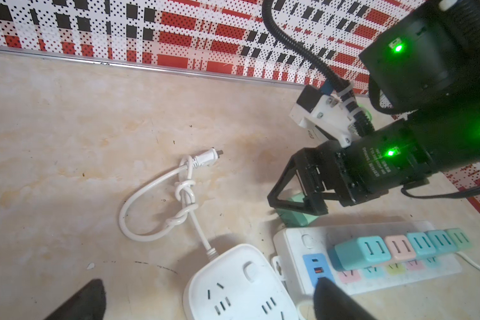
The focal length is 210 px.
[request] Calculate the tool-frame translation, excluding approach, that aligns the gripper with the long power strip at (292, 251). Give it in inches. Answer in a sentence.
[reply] It's 4.0 inches right and 4.3 inches down.
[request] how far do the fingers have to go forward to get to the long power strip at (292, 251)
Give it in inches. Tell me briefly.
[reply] Looks like 4.9 inches.
